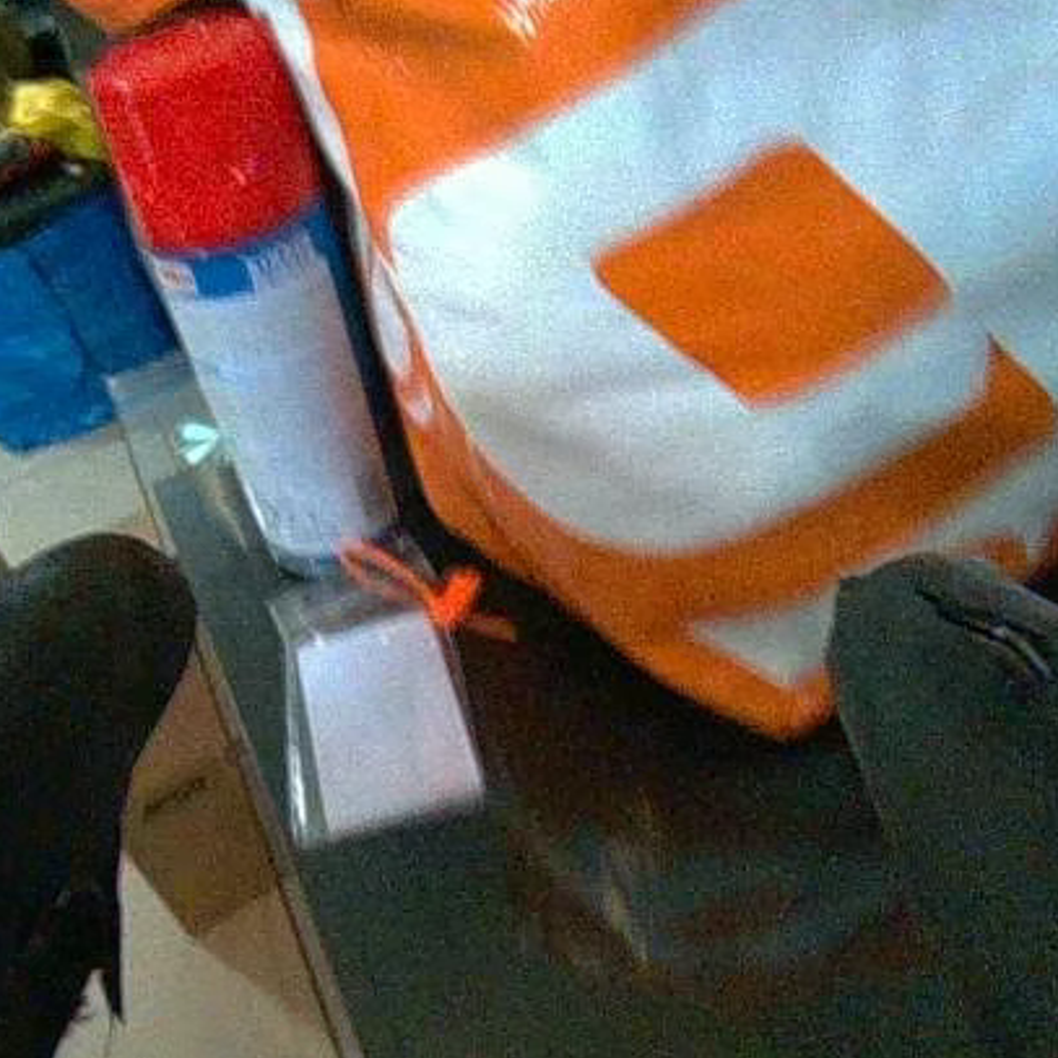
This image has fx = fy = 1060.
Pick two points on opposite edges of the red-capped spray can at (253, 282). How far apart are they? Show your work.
True span ≈ 19.0 cm
Edge pixels: (173, 26), (337, 550)
Span in the image = √((337 - 173)² + (550 - 26)²) = 549 px
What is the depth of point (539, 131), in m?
0.212
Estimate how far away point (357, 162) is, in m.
0.269
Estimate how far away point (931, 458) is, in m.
0.258
